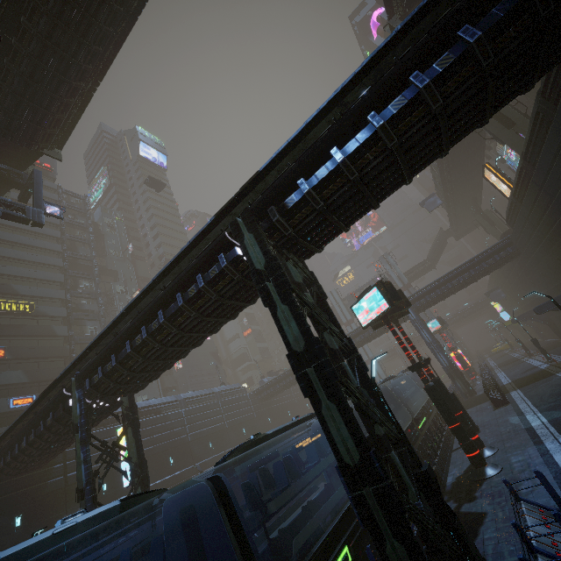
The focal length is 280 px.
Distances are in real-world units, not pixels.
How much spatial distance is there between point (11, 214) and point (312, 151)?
22.8m

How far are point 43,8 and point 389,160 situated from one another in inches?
797

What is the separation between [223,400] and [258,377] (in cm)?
4046

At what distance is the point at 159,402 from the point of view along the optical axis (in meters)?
32.7

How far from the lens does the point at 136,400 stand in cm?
4300

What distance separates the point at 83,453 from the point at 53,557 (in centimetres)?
1412

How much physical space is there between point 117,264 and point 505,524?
6220 centimetres

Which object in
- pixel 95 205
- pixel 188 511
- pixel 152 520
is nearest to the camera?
pixel 188 511

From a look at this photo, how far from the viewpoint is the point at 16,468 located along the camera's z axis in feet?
64.1

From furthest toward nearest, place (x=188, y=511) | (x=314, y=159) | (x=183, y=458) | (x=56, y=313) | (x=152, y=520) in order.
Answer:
1. (x=56, y=313)
2. (x=183, y=458)
3. (x=152, y=520)
4. (x=314, y=159)
5. (x=188, y=511)

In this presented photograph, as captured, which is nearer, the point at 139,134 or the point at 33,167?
the point at 33,167

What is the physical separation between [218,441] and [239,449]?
102 ft

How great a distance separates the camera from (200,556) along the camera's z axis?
641cm

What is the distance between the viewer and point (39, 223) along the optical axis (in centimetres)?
2112

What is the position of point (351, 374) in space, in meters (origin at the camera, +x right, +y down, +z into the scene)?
(2.52, 3.33, 9.91)

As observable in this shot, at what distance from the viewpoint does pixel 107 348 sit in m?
13.7

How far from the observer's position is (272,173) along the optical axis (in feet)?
31.1

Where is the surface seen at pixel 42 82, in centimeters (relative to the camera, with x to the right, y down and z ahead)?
(-1454, -1208, 1714)

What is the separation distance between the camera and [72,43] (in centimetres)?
1628

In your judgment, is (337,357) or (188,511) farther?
(337,357)

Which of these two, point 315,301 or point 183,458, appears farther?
point 183,458

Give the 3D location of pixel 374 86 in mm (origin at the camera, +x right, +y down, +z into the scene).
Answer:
(2659, -5478, 7914)

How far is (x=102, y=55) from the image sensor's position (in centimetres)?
1817
